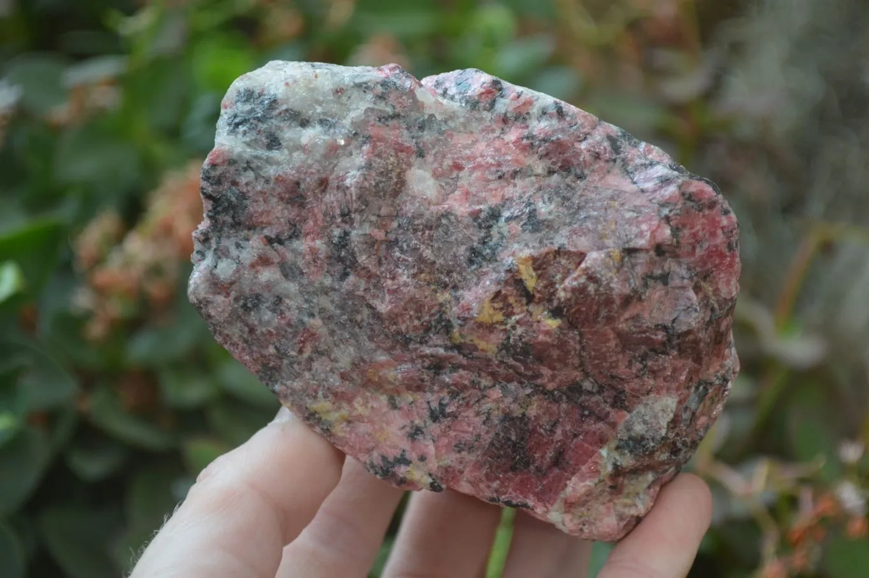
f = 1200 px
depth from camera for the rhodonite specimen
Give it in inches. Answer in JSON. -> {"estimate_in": 8.6}
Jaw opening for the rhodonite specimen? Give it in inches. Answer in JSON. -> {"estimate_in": 4.1}
